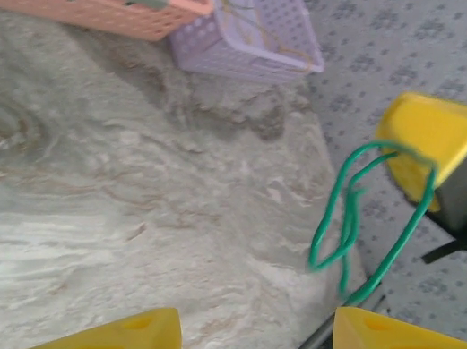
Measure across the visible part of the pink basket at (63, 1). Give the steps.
Actual span ≈ 17.2 cm
Edge pixels: (10, 9), (211, 9)
Span in pixels = 211 - 10 = 201 px
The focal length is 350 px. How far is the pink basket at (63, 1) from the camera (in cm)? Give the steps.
Depth = focal length * actual span / span in pixels = 350 * 17.2 / 201 = 30.0 cm
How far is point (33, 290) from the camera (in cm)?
24.0
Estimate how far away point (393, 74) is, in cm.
67.4
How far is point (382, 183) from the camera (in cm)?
70.9
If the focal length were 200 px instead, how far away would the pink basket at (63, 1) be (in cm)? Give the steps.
Depth = focal length * actual span / span in pixels = 200 * 17.2 / 201 = 17.1 cm
